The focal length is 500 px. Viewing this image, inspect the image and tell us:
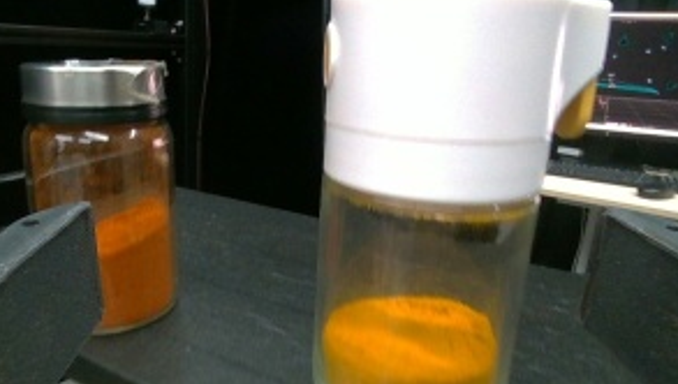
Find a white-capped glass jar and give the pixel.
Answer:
(436, 220)

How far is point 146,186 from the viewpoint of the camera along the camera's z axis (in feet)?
0.610

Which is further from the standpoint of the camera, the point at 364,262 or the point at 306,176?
the point at 306,176

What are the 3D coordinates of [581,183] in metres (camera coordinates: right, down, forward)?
(0.634, -0.022, 1.376)

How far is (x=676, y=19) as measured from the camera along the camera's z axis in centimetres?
152.1

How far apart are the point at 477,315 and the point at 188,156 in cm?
126.9

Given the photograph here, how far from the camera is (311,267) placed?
264 millimetres

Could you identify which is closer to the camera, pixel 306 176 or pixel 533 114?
pixel 533 114

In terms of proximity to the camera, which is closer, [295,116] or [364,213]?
[364,213]

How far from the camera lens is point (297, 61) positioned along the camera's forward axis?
1.385 meters

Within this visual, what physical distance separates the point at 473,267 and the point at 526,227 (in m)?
0.018

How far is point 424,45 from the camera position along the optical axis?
11.0 centimetres

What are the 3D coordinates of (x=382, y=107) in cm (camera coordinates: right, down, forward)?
(1.0, -2.0, 11.7)

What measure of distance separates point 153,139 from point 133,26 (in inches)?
43.68

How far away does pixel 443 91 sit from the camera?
0.112 m

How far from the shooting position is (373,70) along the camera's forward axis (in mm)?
117

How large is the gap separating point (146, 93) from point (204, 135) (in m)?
1.190

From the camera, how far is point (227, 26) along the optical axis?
4.175ft
